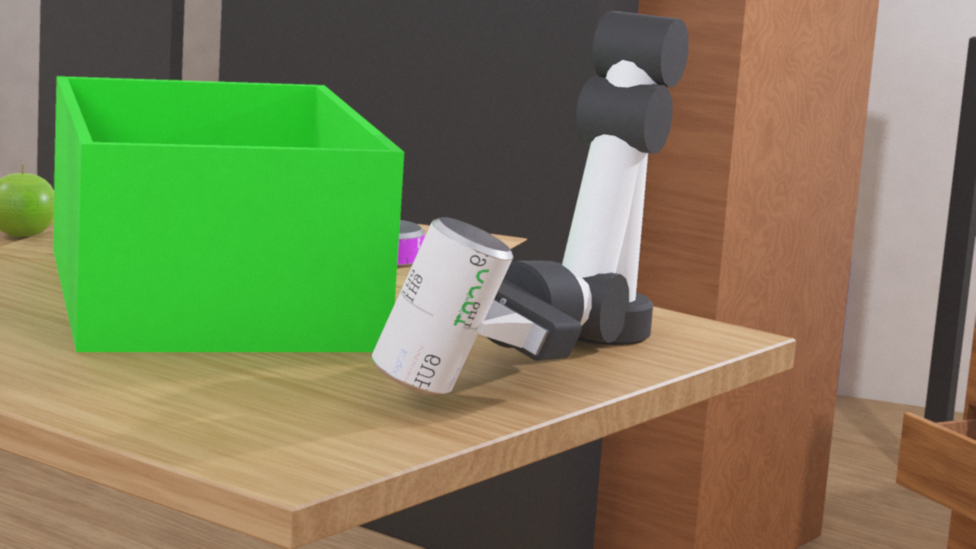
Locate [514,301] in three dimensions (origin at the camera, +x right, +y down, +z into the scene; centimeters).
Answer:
(2.0, 2.1, 161.0)

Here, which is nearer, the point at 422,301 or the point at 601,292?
the point at 422,301

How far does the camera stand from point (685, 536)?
10.204 ft

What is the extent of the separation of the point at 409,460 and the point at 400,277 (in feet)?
1.860

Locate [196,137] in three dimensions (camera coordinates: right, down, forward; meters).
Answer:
(-0.285, -0.134, 2.028)

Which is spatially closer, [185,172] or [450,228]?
[450,228]

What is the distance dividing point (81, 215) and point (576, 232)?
0.423 metres

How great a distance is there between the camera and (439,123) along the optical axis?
3.146 meters

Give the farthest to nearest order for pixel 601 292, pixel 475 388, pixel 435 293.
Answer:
pixel 601 292, pixel 475 388, pixel 435 293

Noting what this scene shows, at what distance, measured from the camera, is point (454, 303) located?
1.530 meters

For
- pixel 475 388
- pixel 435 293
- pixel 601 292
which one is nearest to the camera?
pixel 435 293

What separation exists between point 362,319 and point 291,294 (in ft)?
0.210

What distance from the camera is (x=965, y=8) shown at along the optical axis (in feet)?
13.519

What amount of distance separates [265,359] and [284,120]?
41.9 cm

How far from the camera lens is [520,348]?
1606 millimetres

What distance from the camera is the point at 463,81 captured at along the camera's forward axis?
310.8cm

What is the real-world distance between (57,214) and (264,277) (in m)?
0.348

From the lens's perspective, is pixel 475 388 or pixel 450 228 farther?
pixel 475 388

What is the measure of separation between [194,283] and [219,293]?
0.022 m

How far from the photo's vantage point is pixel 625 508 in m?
3.169

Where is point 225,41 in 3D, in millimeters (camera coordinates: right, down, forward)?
(-429, -380, 3386)

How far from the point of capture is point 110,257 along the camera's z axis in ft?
5.444

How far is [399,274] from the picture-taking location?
2025mm
